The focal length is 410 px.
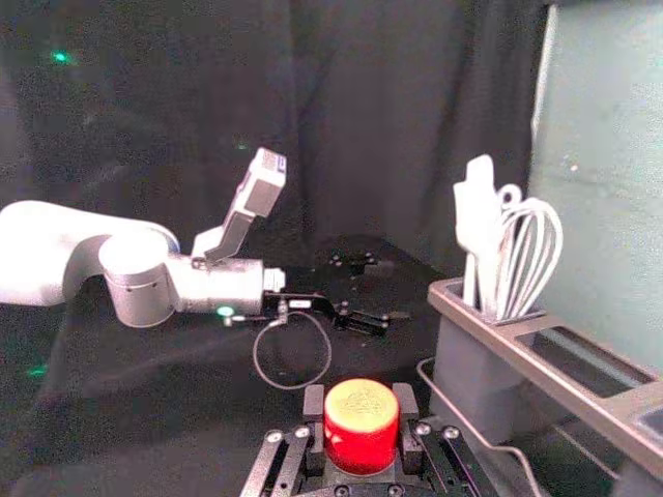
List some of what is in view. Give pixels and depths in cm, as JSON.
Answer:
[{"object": "cap", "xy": [362, 427], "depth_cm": 12.2}]

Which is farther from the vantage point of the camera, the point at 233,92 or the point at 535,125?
the point at 535,125

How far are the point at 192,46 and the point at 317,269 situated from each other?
1.599 ft

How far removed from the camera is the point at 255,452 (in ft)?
1.197

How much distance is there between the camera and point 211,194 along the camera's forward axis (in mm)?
789

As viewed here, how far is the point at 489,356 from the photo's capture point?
285 mm

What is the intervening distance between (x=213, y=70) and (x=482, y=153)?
1.852ft

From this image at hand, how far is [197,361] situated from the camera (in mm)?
474

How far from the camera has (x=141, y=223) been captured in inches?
16.23

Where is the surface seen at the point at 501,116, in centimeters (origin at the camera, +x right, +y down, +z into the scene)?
(35.4, -27.5, 84.0)

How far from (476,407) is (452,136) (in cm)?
68.5

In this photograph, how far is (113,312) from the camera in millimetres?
562

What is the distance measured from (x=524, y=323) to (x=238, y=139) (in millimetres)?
627

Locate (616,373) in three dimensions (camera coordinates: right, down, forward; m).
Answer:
(0.169, 0.073, 0.239)

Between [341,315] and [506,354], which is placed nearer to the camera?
[506,354]

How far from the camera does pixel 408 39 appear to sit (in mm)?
769

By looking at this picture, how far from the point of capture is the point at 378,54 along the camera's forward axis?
0.774 meters

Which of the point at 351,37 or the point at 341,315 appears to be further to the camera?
the point at 351,37
